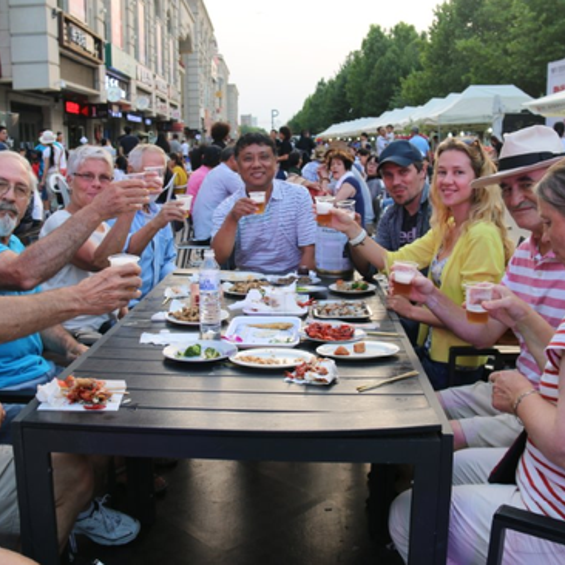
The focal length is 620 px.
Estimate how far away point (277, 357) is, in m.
2.471
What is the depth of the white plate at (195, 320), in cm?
304.9
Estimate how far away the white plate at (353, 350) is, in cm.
255.3
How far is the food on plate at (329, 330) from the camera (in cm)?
274.2
